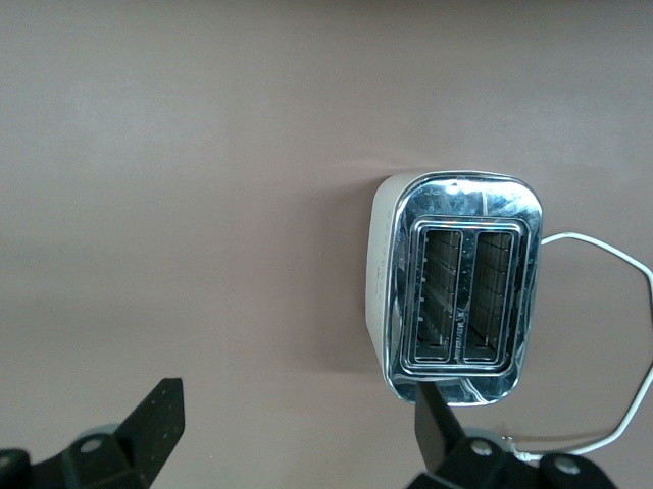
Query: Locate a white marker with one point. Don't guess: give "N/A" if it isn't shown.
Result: N/A
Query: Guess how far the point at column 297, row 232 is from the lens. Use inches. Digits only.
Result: 22.1
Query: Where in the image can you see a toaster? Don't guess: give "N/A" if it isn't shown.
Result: column 454, row 286
